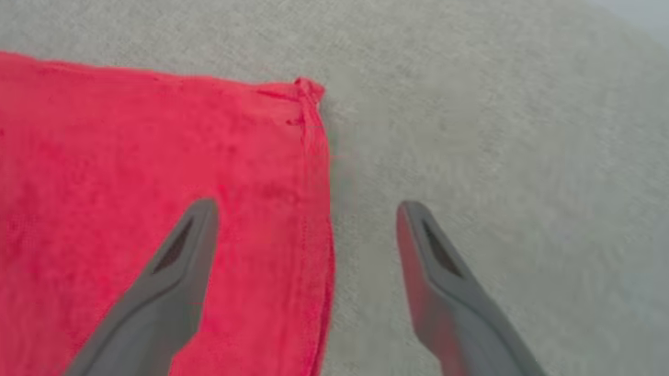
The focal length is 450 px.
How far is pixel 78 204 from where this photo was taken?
0.212 m

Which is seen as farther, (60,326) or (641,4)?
(641,4)

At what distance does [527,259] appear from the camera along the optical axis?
238mm

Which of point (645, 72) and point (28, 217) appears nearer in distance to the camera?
point (28, 217)

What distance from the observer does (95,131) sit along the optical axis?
0.223 meters

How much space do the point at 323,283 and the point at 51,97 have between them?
170mm

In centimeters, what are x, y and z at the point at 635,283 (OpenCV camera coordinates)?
(15.4, 4.9, 24.3)

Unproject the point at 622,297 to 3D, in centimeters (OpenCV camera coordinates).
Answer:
(14.6, 5.5, 24.0)

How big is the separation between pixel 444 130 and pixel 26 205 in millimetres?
216

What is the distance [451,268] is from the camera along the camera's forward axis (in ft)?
0.301

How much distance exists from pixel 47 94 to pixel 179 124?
7.2 cm

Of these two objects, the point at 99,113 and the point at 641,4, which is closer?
the point at 99,113

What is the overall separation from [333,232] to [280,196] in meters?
0.032

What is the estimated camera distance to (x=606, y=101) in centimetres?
27.5

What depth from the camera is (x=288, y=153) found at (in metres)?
0.235

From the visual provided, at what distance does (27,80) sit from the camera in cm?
22.6

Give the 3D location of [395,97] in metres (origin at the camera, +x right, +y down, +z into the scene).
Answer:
(0.034, -0.051, 0.255)

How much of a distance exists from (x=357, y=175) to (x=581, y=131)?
0.133 metres

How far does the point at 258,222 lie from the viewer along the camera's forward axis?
0.741ft

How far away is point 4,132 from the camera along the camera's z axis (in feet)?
0.704

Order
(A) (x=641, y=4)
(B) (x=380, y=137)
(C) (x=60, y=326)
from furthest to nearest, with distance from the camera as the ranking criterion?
(A) (x=641, y=4) > (B) (x=380, y=137) > (C) (x=60, y=326)

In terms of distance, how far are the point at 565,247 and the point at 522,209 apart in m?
0.029

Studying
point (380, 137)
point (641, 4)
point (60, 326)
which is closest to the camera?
point (60, 326)
